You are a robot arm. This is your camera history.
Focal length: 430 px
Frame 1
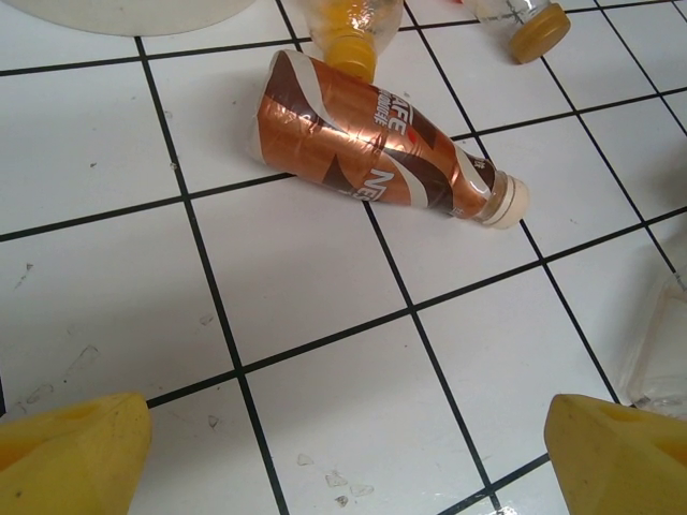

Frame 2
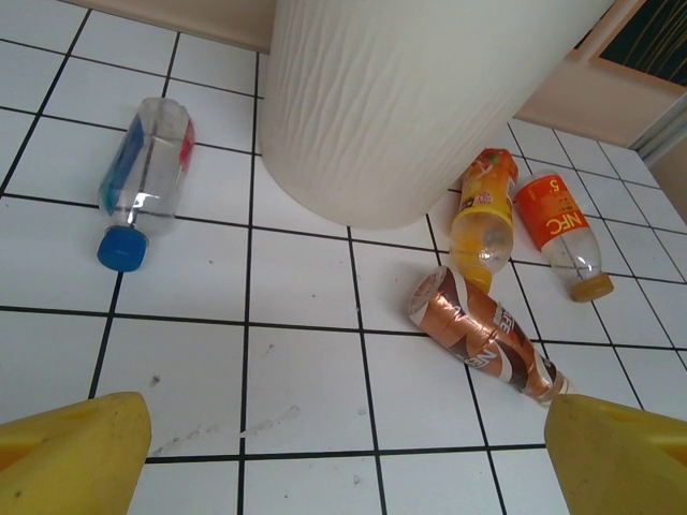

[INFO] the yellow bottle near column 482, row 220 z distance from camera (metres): 0.43
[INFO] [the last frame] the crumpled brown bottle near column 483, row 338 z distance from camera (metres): 0.35
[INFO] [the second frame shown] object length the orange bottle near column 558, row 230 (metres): 0.15
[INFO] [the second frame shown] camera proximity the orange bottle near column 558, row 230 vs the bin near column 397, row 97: bin
